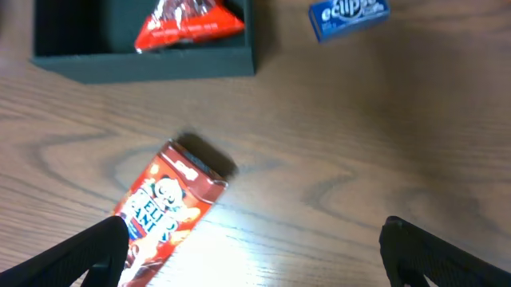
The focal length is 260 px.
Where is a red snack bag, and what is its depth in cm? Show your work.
Pixel: (176, 190)
Opposite edges: (125, 195), (182, 241)
Size in pixels = √((182 - 125)² + (241 - 195)²) = 73 px
Physical size ≈ 7.3 cm
Depth = focal length · physical size / size in pixels = 260 · 7.3 / 73 = 26.0 cm
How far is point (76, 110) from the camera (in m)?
0.304
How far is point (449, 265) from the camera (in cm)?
6.7
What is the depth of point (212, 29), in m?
0.253
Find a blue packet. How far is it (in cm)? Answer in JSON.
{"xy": [339, 16], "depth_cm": 27.2}
